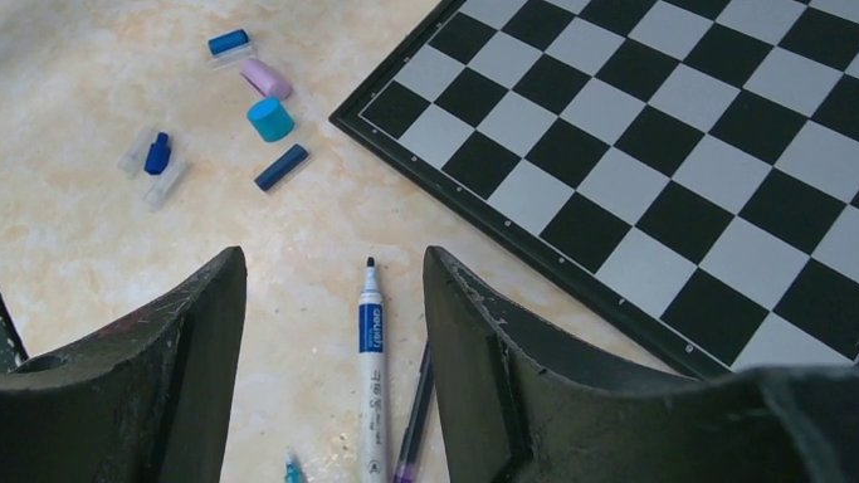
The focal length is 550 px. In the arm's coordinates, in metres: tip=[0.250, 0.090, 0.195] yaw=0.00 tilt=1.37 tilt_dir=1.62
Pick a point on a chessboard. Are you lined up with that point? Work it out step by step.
Chessboard: pixel (625, 99)
Spot straight below the gripper: (414, 368)
Offset right in the image ≈ 0.139 m
Offset up in the image ≈ 0.147 m
Image right, in the arm's axes = (cos(yaw), sin(yaw)) = (cos(0.00), sin(0.00)) = (1.000, 0.000)
Image up, in the arm's axes = (-sin(yaw), cos(yaw)) = (0.000, 1.000)
Move = offset right · image right + offset up · image up = 0.139 · (1.000, 0.000) + 0.147 · (0.000, 1.000) = (0.139, 0.147) m
New position = tip + move = (0.250, 0.090) + (0.139, 0.147) = (0.389, 0.237) m
Distance to move = √(0.139² + 0.147²) = 0.202 m
Lined up (within 0.02 m)? 0.202 ≥ 0.02, so no
